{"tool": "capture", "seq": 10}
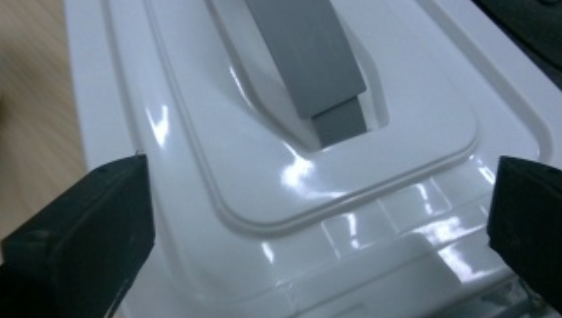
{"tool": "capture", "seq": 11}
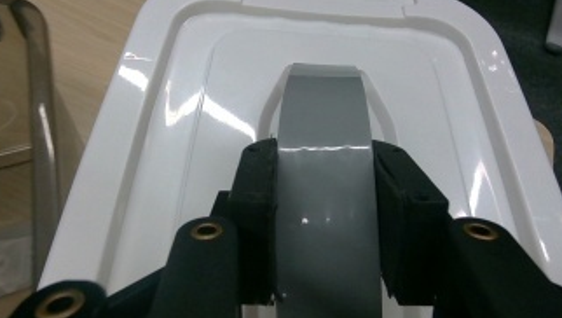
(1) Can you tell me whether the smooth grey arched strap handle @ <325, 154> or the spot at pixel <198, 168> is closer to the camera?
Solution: The smooth grey arched strap handle @ <325, 154>.
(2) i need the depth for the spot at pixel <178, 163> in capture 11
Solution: Somewhere near 14.9 centimeters.
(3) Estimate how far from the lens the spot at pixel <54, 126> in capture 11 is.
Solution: Around 18.9 centimeters.
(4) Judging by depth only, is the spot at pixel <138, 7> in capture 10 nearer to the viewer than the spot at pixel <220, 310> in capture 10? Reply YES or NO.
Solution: NO
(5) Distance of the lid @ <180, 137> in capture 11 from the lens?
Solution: About 15.7 centimeters.
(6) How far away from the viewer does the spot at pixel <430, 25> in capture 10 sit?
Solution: Depth: 19.3 centimeters.
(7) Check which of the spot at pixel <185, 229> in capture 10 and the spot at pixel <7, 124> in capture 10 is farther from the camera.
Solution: The spot at pixel <7, 124> in capture 10.
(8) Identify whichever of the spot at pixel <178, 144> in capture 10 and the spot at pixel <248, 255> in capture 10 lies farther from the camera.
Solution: I'd go with the spot at pixel <178, 144> in capture 10.
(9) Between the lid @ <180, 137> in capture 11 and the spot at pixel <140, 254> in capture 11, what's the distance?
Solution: Estimated: 5.2 centimeters.
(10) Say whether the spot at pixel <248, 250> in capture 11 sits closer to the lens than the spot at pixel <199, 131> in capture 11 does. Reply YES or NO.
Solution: YES
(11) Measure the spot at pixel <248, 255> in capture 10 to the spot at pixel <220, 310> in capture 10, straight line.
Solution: ~2.0 centimeters
